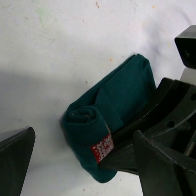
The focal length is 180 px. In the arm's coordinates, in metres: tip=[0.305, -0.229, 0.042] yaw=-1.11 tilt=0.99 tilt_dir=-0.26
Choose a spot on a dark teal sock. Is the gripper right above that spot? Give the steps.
Dark teal sock: at (102, 108)
Spot straight below the gripper: (64, 127)
Error right in the image ≈ 0.047 m
Error up in the image ≈ 0.012 m
Image right, in the arm's axes = (cos(yaw), sin(yaw)) = (cos(-1.11), sin(-1.11)) = (0.445, -0.896)
Image up, in the arm's axes = (-sin(yaw), cos(yaw)) = (0.896, 0.445)
Move = error right × image right + error up × image up = 0.047 × (0.445, -0.896) + 0.012 × (0.896, 0.445) = (0.032, -0.037) m
New position = tip + move = (0.305, -0.229) + (0.032, -0.037) = (0.337, -0.266) m
Distance to move = √(0.032² + (-0.037)²) = 0.049 m
Lined up (within 0.02 m)? 0.049 ≥ 0.02, so no
